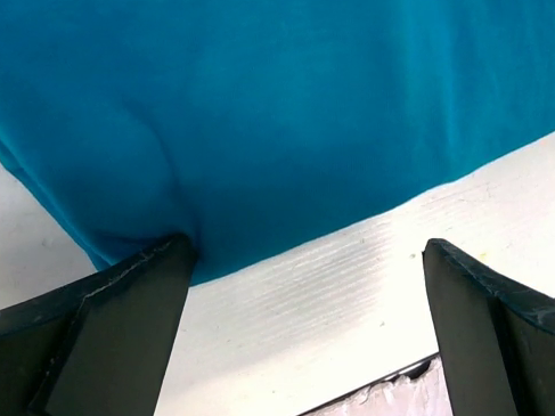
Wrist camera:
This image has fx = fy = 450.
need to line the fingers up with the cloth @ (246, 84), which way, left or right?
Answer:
left
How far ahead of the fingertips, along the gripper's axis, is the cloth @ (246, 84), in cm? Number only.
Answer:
3
